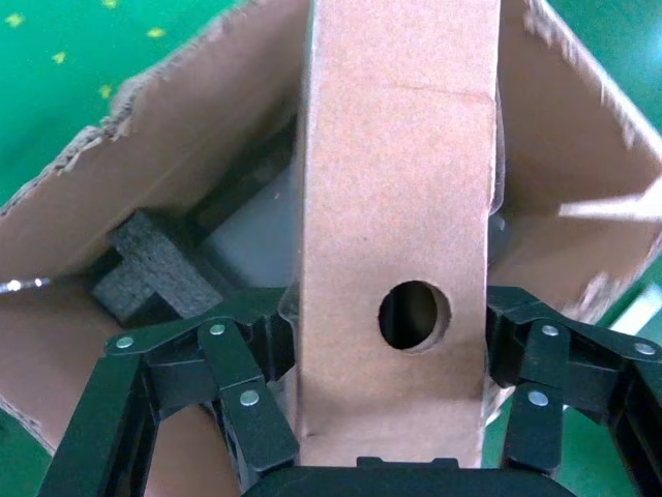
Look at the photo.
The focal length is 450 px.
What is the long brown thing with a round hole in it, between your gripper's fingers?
It is a narrow brown cardboard box with a round hole in its face.
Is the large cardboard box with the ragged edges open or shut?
The large cardboard box is open at the top.
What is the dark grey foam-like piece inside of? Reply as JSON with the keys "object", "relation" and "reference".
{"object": "dark grey foam-like piece", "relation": "in", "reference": "open cardboard box"}
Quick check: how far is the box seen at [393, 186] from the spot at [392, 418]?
6.1 centimeters
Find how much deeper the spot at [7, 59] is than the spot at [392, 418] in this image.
35.8 centimeters
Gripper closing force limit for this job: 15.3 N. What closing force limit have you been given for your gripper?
15.3 N
